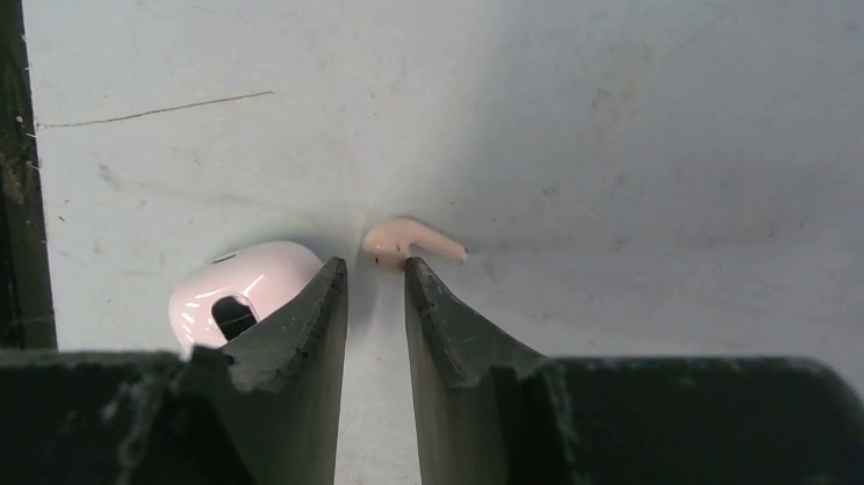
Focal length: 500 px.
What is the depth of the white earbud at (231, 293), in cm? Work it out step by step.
Real size ≈ 4.8 cm
Opposite edges: (174, 331), (303, 247)
Size in the image = √((303 − 174)² + (331 − 247)²) = 154 px
Depth = focal length × real size ÷ size in the image = 500 × 4.8 ÷ 154 = 15.6 cm
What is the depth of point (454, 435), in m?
0.064
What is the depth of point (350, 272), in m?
0.164
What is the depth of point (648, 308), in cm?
16.0
